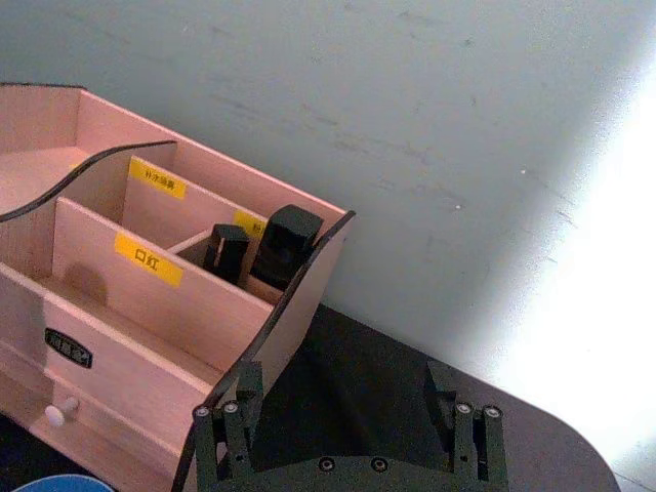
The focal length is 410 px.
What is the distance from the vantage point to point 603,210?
344mm

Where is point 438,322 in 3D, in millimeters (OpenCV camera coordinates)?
(118, 80, 423)

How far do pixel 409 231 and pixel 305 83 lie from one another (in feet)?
0.567

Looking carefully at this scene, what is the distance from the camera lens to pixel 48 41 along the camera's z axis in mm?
444

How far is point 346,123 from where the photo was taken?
38.2 centimetres

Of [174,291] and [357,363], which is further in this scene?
[357,363]

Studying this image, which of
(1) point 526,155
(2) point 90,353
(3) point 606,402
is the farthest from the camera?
(3) point 606,402

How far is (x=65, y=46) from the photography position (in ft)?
1.443

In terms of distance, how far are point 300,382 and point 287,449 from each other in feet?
0.209

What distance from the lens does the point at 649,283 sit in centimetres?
35.1

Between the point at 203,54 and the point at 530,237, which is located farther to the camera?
the point at 203,54

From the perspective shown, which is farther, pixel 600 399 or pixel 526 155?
pixel 600 399

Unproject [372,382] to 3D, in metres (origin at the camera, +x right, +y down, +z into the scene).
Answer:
(0.041, 0.121, 0.356)

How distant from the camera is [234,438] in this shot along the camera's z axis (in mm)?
124

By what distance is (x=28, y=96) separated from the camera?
32.0 cm

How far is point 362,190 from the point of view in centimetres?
39.9

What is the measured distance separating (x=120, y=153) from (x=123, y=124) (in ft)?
0.281

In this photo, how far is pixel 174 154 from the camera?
345 millimetres

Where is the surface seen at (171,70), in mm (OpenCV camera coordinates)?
(-159, -182, 414)

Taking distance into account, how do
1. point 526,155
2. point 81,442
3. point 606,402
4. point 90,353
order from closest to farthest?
point 90,353
point 81,442
point 526,155
point 606,402

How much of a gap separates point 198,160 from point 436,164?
0.211 m

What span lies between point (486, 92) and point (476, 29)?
5.1 centimetres

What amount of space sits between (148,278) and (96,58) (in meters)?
0.322
